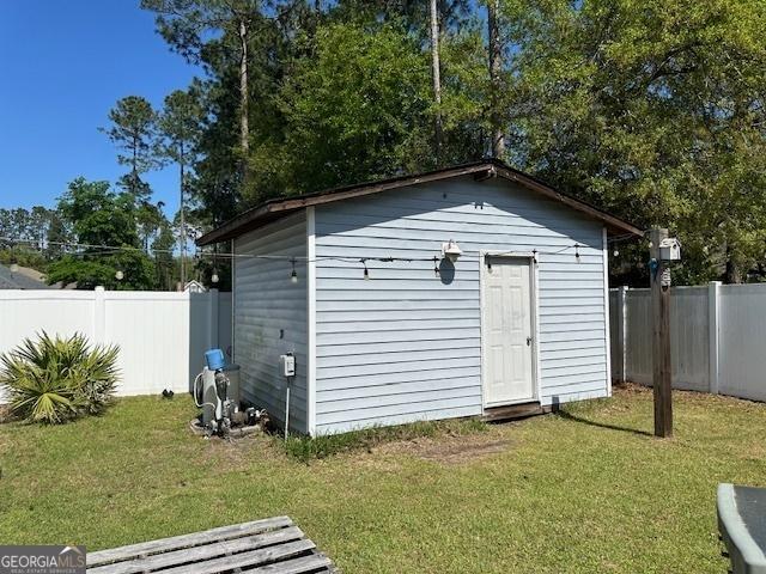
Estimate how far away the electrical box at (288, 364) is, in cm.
626.6
